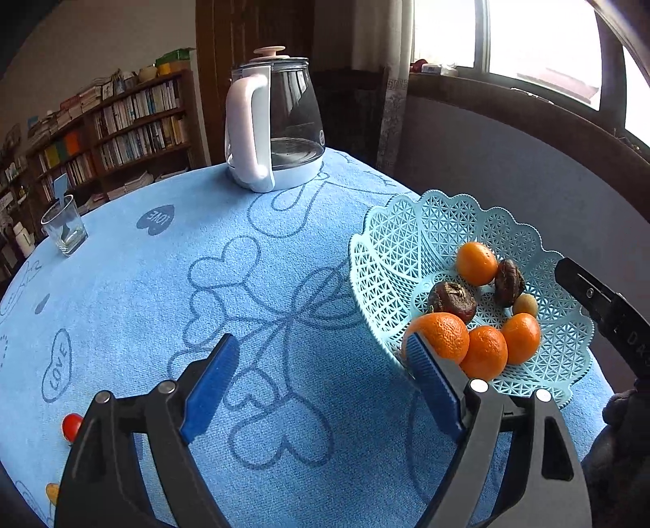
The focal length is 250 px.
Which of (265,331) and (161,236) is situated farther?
(161,236)

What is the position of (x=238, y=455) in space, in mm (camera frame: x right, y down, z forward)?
(-50, 112, 112)

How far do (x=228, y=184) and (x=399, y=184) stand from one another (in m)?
0.268

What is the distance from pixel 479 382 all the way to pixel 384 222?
160mm

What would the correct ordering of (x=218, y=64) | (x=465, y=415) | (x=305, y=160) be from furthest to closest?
(x=218, y=64)
(x=305, y=160)
(x=465, y=415)

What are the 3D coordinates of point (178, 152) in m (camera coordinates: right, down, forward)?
(-1.045, -0.834, 1.452)

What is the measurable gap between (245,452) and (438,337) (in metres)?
0.130

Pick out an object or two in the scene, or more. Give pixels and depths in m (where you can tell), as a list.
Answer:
- drinking glass (66, 227)
- light blue lattice basket (406, 227): 0.222 m
- glass kettle (275, 122)
- small red tomato (72, 426)

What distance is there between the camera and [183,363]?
153 mm

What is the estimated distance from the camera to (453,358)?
0.378 ft

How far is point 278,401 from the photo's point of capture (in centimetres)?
13.9

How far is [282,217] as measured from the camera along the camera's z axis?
27.7 cm

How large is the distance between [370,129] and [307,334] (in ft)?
3.609

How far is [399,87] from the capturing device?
823 millimetres

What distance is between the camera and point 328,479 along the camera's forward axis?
0.104 m

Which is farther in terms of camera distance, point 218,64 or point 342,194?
point 218,64

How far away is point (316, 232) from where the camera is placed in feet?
0.851

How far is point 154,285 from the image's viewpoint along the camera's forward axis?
8.02 inches
